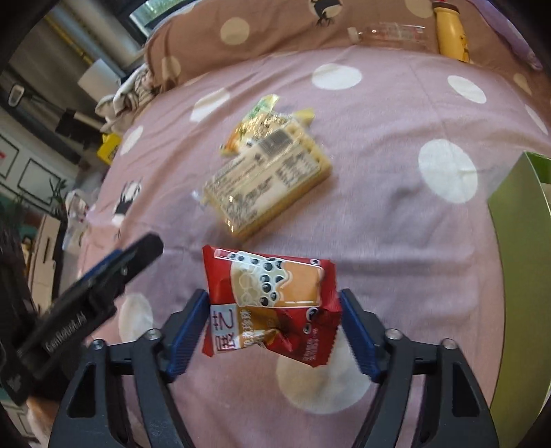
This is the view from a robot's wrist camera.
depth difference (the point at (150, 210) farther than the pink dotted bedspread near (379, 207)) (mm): 83
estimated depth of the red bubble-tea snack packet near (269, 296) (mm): 99
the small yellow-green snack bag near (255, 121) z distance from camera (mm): 177
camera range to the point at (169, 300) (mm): 182
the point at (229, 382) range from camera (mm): 136
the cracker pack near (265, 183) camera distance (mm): 162
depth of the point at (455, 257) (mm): 113
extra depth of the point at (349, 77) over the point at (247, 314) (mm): 104
